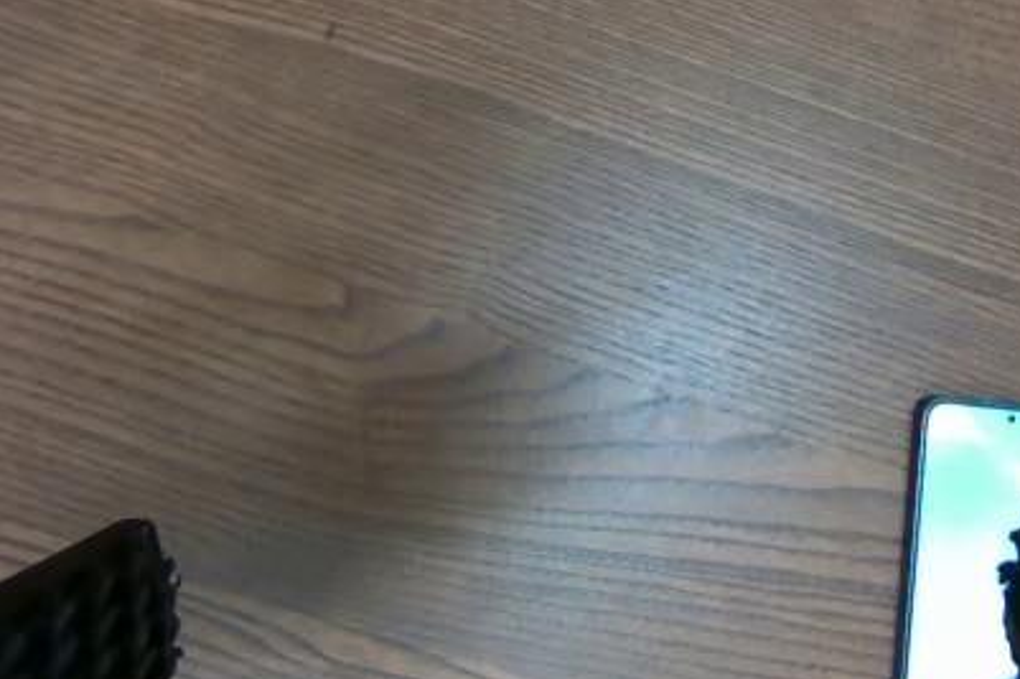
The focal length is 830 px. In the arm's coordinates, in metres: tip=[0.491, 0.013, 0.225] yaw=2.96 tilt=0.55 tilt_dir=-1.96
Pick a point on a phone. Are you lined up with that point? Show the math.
Phone: pixel (1000, 453)
Where the gripper would land: (493, 415)
Error right in the picture ≈ 0.204 m
Error up in the picture ≈ -0.015 m
Picture right, in the arm's axes = (cos(yaw), sin(yaw)) = (cos(2.96), sin(2.96)) = (-0.984, 0.181)
Picture up, in the arm's axes = (-sin(yaw), cos(yaw)) = (-0.181, -0.984)
Move = error right × picture right + error up × picture up = 0.204 × (-0.984, 0.181) + (-0.015) × (-0.181, -0.984) = (-0.198, 0.052) m
Goal = tip + move = (0.491, 0.013) + (-0.198, 0.052) = (0.293, 0.065) m
Length of the move = √((-0.198)² + 0.052²) = 0.205 m
Lined up (within 0.02 m)? 0.205 ≥ 0.02, so no
